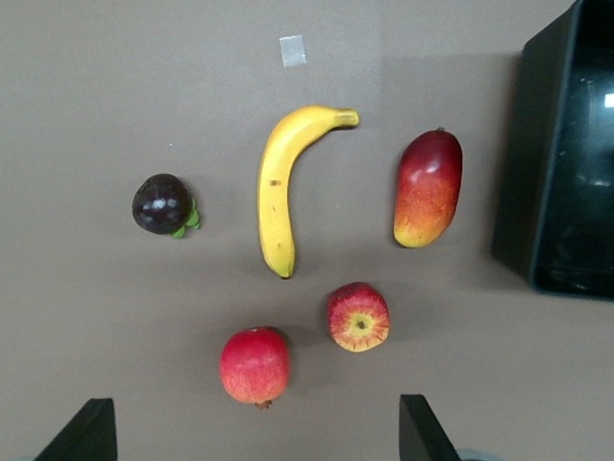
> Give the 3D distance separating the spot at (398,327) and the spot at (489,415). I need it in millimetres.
156mm
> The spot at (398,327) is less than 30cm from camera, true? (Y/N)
N
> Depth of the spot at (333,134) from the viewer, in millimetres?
513mm
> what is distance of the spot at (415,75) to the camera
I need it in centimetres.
50cm
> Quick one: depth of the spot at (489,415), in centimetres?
57cm
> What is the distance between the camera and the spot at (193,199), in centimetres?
51cm
